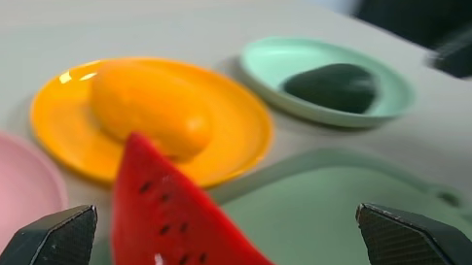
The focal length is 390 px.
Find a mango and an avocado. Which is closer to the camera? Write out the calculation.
Mango: at (142, 99), depth ≈ 27.0 cm
Avocado: at (342, 87), depth ≈ 35.9 cm
Depths: 27.0 < 35.9
Closer: mango
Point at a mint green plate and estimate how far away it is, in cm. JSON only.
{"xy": [266, 63], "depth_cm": 43.4}
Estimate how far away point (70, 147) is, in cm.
26.9
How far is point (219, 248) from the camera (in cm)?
13.2
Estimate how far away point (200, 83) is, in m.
0.370
